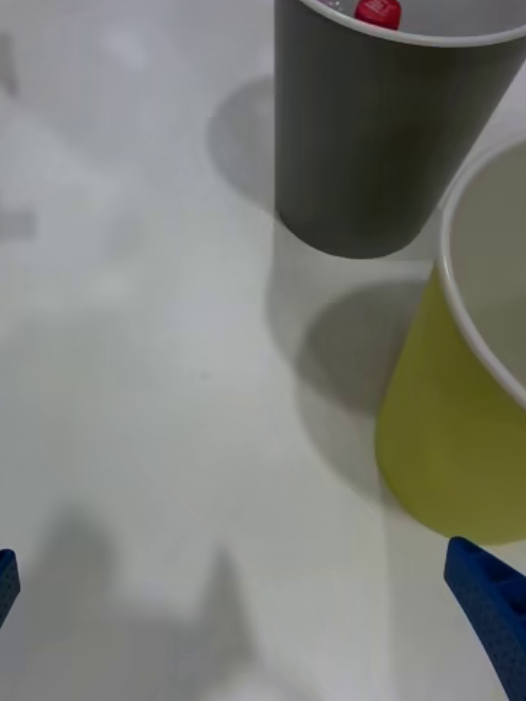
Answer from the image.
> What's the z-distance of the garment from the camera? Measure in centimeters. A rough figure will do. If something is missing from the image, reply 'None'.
None
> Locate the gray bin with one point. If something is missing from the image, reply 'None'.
(380,136)
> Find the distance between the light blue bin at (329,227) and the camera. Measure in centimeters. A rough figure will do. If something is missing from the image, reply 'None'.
None
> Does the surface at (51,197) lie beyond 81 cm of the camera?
No.
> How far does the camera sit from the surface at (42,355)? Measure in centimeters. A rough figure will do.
47
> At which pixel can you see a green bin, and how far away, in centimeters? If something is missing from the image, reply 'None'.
(465,439), 31 cm
